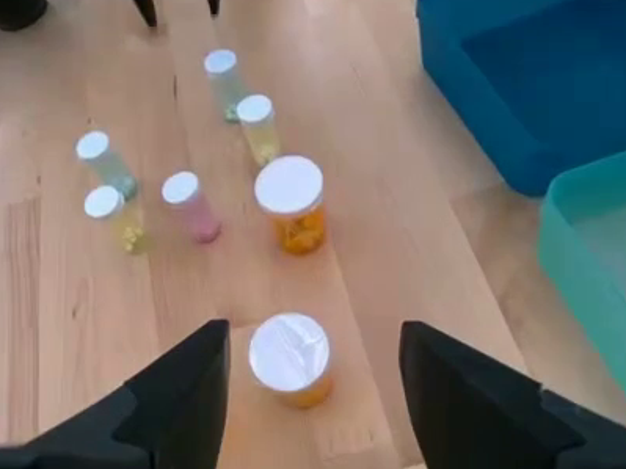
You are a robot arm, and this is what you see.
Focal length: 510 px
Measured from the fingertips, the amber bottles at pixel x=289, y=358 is 7.0 in away.
